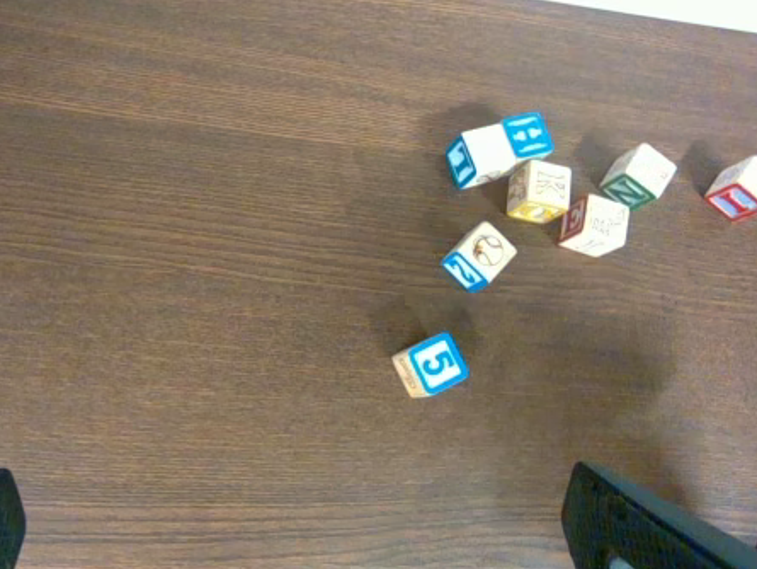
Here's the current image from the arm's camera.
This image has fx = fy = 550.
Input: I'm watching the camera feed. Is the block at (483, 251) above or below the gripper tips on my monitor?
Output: above
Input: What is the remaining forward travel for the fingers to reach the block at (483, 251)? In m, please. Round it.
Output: around 0.26 metres
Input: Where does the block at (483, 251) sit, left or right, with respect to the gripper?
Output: right
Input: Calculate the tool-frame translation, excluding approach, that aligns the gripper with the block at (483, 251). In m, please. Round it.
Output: right by 0.12 metres, then down by 0.06 metres
